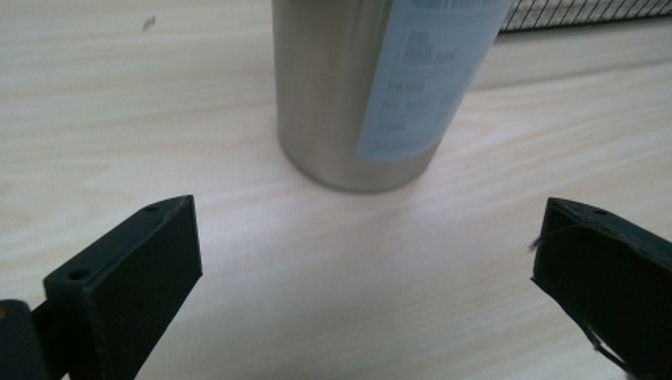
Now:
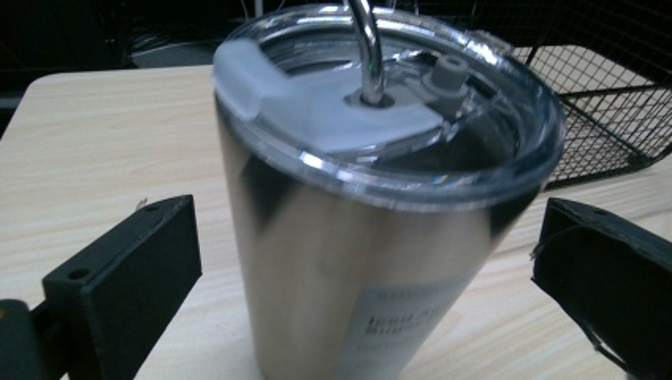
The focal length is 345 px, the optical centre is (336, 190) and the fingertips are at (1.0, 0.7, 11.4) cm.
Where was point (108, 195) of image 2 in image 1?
[112, 12]
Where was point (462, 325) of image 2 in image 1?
[496, 133]
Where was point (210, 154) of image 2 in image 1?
out of view
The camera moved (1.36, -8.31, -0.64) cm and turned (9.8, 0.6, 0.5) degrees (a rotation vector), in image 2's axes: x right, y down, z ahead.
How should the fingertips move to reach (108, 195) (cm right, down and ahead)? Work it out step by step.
In image 1: (112, 12)
Lens distortion: small
Without the rotation = (112, 12) rotated by (-9.8, -0.6, -0.5) degrees = (121, 82)
Shift in y = 82 - 195 = -113 px
Pixels from centre = 82 - 190 = -108 px
Depth = (focal length × move down - pixels from centre × move ahead) / shift = (345 × (-8.31) - (-108) × (-0.64)) / (-113) = (-2866.95 - 69.12) / (-113) = -2936.07 / (-113) = 26.0 cm
Right of the camera = (x - centre x) × depth / focal length = (108 - 336) × 26.0 / 345 = -17.2 cm
Down from the camera = (y - centre y) × depth / focal length = (195 - 190) × 26.0 / 345 = 0.4 cm
Offset = (right, down, depth) - fingertips = (-17.2, 0.4, 26.0) - (1.0, 0.7, 11.4) = (-18.2, -0.3, 14.6) cm
Between the fingers? no
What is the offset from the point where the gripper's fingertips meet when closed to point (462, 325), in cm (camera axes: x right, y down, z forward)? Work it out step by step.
In image 1: (496, 133)
Lens distortion: small
Without the rotation = (496, 133) rotated by (-9.8, -0.6, -0.5) degrees = (489, 191)
Shift in y = 191 - 325 = -134 px
Pixels from centre = 191 - 190 = 1 px
Depth = (focal length × move down - pixels from centre × move ahead) / shift = (345 × (-8.31) - 1 × (-0.64)) / (-134) = (-2866.95 - (-0.64)) / (-134) = -2866.31 / (-134) = 21.4 cm
Right of the camera = (x - centre x) × depth / focal length = (462 - 336) × 21.4 / 345 = 7.8 cm
Down from the camera = (y - centre y) × depth / focal length = (325 - 190) × 21.4 / 345 = 8.4 cm
Offset = (right, down, depth) - fingertips = (7.8, 8.4, 21.4) - (1.0, 0.7, 11.4) = (6.8, 7.7, 10.0) cm
Between the fingers? no
